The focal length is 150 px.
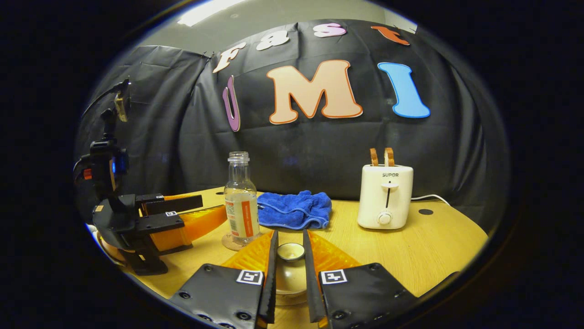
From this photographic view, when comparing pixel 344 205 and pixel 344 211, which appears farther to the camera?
pixel 344 205

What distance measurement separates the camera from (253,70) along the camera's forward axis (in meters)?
0.616

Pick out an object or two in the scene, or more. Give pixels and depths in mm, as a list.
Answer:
- teacup lid [290,252]: 108 mm

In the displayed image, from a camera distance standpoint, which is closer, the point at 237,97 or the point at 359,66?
the point at 359,66

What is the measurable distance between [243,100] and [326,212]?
69.3 cm

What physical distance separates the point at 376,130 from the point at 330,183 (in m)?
0.302

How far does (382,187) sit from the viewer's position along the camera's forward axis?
0.924 ft

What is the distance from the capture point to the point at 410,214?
33.7cm

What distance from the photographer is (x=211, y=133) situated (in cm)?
77.1

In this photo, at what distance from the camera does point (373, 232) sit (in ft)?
0.949

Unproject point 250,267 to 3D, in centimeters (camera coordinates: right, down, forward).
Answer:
(-2.7, 7.2, 7.2)

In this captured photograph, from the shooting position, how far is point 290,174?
64.6cm

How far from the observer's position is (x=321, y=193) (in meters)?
0.473

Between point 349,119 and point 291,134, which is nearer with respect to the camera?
point 349,119

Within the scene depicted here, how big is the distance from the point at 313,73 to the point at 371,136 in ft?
1.297

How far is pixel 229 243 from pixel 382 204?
0.344 metres

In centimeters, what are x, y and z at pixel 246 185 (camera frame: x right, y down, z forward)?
(-7.5, 3.3, 23.2)

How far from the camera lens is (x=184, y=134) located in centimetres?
84.9
